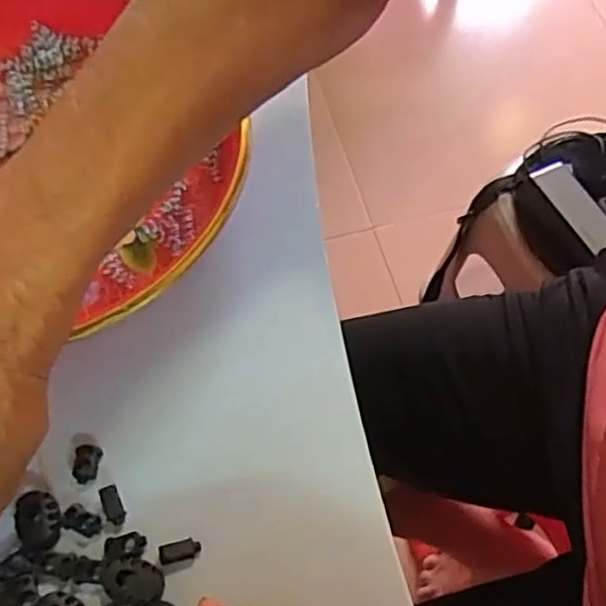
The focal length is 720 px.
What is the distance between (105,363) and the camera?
331mm

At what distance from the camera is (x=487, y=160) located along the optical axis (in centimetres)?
122.4

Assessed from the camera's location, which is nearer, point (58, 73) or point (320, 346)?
point (320, 346)

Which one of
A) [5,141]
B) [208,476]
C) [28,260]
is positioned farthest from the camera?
[5,141]

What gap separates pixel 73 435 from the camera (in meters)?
0.308

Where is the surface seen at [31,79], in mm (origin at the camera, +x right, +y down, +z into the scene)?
(-141, -117, 391)

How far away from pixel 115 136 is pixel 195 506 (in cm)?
14.8

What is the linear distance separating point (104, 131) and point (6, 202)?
0.123 ft

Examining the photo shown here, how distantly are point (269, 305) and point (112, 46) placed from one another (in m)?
0.139

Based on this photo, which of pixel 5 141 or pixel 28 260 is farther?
pixel 5 141

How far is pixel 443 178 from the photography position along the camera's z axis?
3.998ft

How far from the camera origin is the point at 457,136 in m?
1.191

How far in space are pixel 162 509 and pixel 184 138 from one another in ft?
0.481

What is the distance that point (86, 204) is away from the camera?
0.232 meters

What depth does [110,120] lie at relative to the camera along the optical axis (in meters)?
0.239

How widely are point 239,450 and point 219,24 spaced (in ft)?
0.550

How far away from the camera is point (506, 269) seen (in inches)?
33.07

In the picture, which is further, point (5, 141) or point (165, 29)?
point (5, 141)

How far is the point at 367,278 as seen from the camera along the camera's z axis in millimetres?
1251

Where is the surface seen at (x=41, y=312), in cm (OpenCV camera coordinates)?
(-7.9, 0.3, 22.6)

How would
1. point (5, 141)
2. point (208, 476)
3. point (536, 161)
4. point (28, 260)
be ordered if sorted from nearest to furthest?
1. point (28, 260)
2. point (208, 476)
3. point (5, 141)
4. point (536, 161)

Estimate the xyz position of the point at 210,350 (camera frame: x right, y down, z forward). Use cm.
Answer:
(-4.2, 2.2, 33.5)

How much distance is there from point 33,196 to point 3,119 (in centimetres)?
17.7
